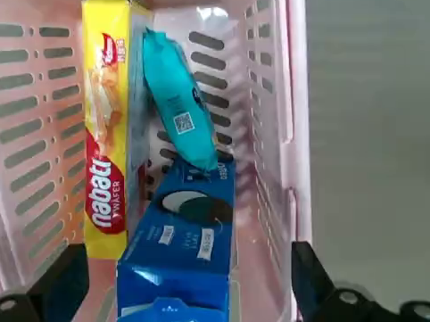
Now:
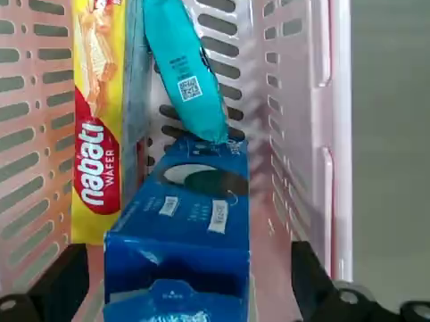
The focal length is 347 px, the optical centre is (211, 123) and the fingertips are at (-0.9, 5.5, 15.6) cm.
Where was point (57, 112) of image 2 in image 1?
[69, 143]
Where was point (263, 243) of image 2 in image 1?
[249, 253]
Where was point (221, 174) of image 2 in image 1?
[210, 201]
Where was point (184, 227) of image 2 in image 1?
[178, 254]
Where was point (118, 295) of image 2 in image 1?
[127, 309]
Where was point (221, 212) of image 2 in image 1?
[208, 241]
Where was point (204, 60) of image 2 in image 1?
[196, 98]
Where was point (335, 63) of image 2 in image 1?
[296, 127]
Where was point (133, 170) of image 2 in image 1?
[135, 193]
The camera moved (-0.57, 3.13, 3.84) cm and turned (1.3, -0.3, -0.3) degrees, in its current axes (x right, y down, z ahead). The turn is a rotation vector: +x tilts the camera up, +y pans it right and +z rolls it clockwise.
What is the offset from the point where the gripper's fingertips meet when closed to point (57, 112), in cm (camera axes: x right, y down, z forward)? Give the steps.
In image 1: (69, 143)
Lens distortion: small
Corrected for the turn = (69, 143) rotated by (-1.3, 0.3, 0.3) degrees = (71, 150)
Shift in y = 150 - 112 = 38 px
Pixels from centre = 150 - 123 = 27 px
Depth = (focal length * move down - pixels from centre * move ahead) / shift = (347 * 3.13 - 27 * 3.84) / 38 = (1086.11 - 103.68) / 38 = 982.43 / 38 = 25.9 cm
Right of the camera = (x - centre x) * depth / focal length = (57 - 211) * 25.9 / 347 = -11.5 cm
Down from the camera = (y - centre y) * depth / focal length = (112 - 123) * 25.9 / 347 = -0.8 cm
From the fingertips = (right, down, depth) - fingertips = (-11.5, -0.8, 25.9) - (-0.9, 5.5, 15.6) = (-10.6, -6.3, 10.3) cm
Between the fingers? no
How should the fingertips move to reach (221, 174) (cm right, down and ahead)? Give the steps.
In image 1: (210, 201)
Lens distortion: small
Corrected for the turn = (210, 201) rotated by (-1.3, 0.3, 0.3) degrees = (211, 209)
Shift in y = 209 - 174 = 35 px
Pixels from centre = 209 - 123 = 86 px
Depth = (focal length * move down - pixels from centre * move ahead) / shift = (347 * 3.13 - 86 * 3.84) / 35 = (1086.11 - 330.24) / 35 = 755.87 / 35 = 21.6 cm
Right of the camera = (x - centre x) * depth / focal length = (221 - 211) * 21.6 / 347 = 0.6 cm
Down from the camera = (y - centre y) * depth / focal length = (174 - 123) * 21.6 / 347 = 3.2 cm
From the fingertips = (right, down, depth) - fingertips = (0.6, 3.2, 21.6) - (-0.9, 5.5, 15.6) = (1.5, -2.3, 6.0) cm
Between the fingers? no
